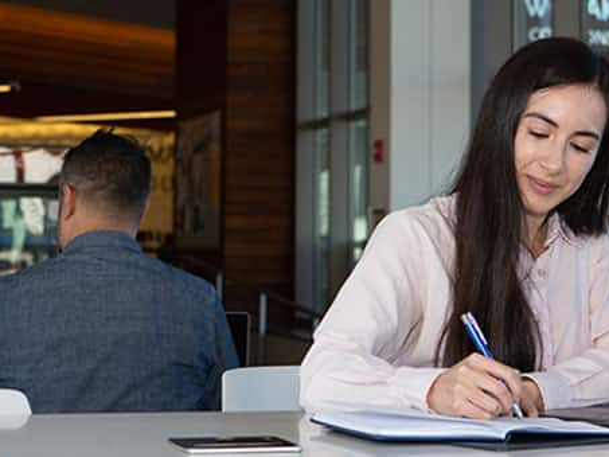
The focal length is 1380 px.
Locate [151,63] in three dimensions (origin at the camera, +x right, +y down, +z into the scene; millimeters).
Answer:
(-1564, -1680, 14059)

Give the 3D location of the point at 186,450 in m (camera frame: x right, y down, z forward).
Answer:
(-0.13, 0.24, 1.49)

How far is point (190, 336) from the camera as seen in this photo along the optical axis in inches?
106

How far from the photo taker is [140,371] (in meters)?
2.61

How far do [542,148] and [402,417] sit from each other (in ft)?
2.18

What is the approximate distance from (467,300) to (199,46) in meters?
9.81

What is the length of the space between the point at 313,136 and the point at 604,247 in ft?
28.8

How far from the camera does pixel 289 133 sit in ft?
37.1

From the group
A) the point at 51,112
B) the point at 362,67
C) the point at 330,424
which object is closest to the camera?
the point at 330,424

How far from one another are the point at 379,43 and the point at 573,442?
19.6ft

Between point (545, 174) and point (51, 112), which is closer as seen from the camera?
point (545, 174)

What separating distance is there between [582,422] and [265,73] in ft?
31.5

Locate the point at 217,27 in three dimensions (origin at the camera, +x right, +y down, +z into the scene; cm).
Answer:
(-72, -166, 1137)

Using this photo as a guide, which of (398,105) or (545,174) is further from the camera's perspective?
(398,105)

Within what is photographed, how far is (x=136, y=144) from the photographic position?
10.1 feet

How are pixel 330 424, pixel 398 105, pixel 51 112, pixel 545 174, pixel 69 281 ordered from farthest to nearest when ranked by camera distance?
pixel 51 112 > pixel 398 105 > pixel 69 281 > pixel 545 174 > pixel 330 424

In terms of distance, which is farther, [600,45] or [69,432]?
[600,45]

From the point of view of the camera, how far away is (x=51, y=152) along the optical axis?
763cm

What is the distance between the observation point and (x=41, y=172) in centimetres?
757

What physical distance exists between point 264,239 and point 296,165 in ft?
2.16

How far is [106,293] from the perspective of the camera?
8.69 feet

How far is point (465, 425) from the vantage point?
1.59m

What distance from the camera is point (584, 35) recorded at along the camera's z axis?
25.6ft
